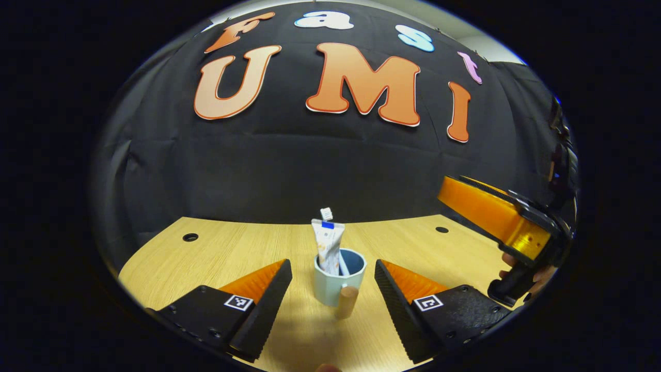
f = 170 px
Of the two, the surface at (344, 194) and the surface at (343, 286), the farther is the surface at (344, 194).
Looking through the camera, the surface at (217, 266) is about 29 centimetres away.
Looking through the camera, the surface at (326, 129) is about 45 centimetres away.
From the viewpoint of this photo, the surface at (306, 200) is 53 centimetres away.
Measured from the camera, the surface at (263, 212) is 52 centimetres away.
From the surface at (343, 286) to the surface at (362, 204) it is 39 centimetres.
